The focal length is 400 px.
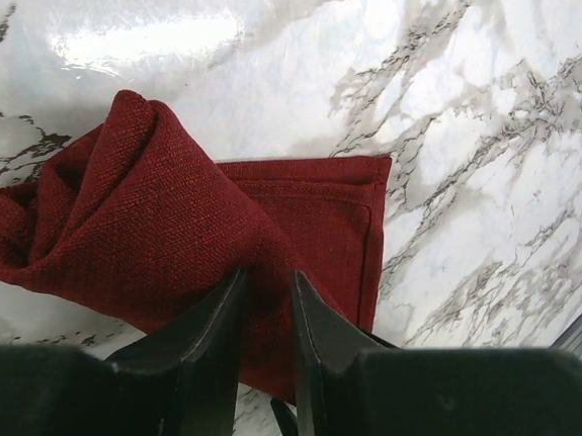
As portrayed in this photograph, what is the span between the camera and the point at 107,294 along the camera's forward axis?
0.380ft

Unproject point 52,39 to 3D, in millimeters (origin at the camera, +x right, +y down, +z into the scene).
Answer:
(-67, -50, 110)

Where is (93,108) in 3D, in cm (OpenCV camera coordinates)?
(-6.1, -3.4, 12.1)

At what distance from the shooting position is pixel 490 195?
295 mm

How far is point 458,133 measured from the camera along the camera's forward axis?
9.67 inches

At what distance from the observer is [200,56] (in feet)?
0.45

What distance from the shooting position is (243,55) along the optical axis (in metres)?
0.15

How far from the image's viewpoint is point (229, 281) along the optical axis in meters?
0.13

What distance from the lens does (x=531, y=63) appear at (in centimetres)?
27.6

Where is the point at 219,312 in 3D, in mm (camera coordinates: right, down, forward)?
(-19, 24, 101)

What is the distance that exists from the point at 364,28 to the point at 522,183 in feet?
0.72

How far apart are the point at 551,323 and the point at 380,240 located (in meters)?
0.40

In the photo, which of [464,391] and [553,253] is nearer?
[464,391]

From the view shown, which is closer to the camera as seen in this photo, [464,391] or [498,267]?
[464,391]

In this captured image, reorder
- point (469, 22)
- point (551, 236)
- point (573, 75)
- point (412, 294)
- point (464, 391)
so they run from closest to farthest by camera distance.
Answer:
point (464, 391)
point (469, 22)
point (412, 294)
point (573, 75)
point (551, 236)

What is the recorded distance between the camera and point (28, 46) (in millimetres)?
107

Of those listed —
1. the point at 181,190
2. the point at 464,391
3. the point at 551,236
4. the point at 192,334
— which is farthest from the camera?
the point at 551,236

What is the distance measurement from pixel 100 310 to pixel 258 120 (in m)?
0.09

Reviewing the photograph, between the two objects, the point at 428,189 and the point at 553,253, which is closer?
the point at 428,189

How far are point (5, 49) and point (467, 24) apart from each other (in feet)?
0.71

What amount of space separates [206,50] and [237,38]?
0.01 meters

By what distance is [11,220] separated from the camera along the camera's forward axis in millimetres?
107

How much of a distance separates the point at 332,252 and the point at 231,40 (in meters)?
0.11
